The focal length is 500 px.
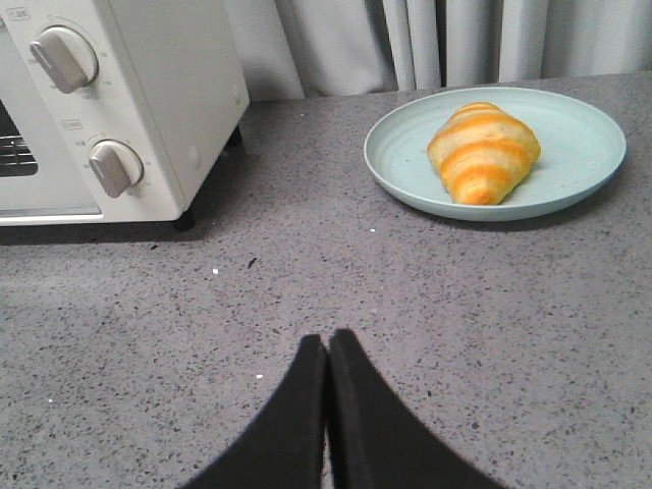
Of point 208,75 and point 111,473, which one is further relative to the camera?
point 208,75

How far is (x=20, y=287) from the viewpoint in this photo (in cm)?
38.4

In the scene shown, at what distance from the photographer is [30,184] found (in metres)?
0.391

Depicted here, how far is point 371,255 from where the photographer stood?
0.359 meters

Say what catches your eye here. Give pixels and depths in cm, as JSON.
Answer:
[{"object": "pale blue round plate", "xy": [409, 168], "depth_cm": 43.8}]

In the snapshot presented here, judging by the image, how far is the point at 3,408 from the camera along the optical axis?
0.294m

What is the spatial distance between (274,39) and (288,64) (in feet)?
0.109

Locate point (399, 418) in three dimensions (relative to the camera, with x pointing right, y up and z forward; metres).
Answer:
(0.011, -0.028, 0.077)

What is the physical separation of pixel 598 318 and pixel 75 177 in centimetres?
37.1

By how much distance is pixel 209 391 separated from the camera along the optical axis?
284 millimetres

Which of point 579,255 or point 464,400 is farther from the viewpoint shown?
point 579,255

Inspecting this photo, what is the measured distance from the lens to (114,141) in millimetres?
342

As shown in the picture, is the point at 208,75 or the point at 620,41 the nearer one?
the point at 208,75

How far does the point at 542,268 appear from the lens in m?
0.325

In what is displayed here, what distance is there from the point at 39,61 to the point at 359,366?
0.981 ft

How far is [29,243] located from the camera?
431 mm

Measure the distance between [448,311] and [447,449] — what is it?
0.805 ft

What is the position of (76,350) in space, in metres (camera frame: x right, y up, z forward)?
(-0.162, -0.075, 0.322)
